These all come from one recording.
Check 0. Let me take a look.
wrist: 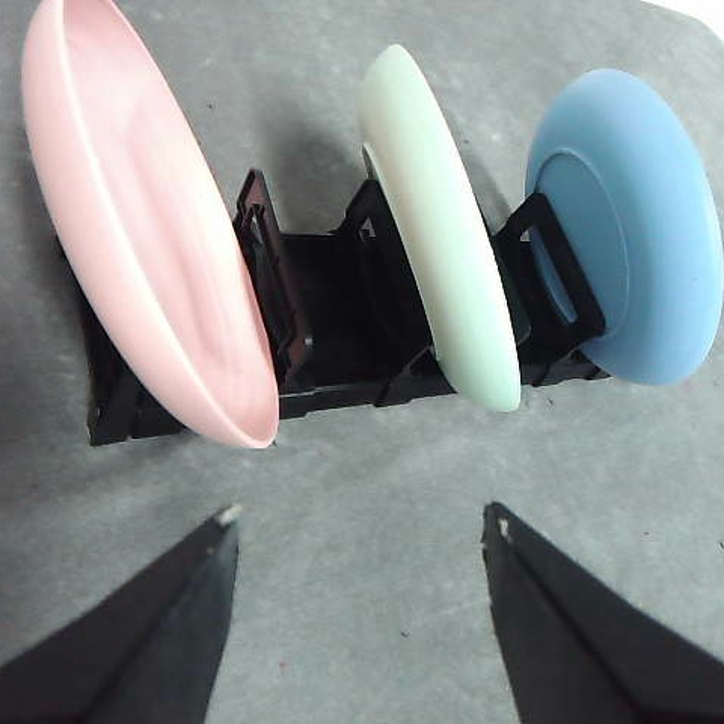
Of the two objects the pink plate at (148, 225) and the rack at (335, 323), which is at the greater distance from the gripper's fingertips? rack
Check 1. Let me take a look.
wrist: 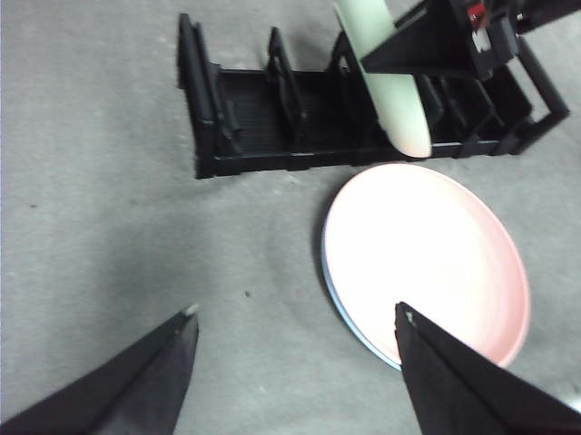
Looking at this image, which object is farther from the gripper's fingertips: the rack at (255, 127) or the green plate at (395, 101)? rack
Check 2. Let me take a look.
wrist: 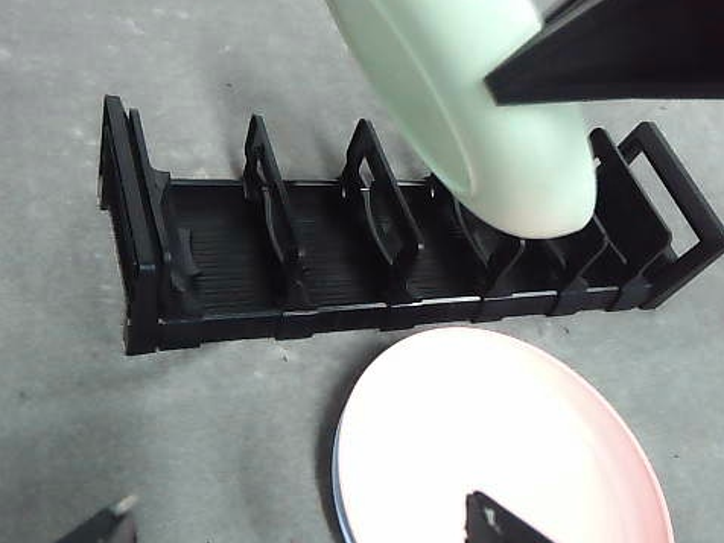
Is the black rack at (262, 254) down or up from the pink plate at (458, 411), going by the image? up
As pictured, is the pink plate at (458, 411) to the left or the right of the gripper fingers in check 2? right
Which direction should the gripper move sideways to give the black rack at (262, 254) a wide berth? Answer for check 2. right
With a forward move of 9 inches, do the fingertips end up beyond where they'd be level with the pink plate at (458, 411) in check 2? No
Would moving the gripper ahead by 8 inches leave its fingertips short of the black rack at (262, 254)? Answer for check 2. Yes
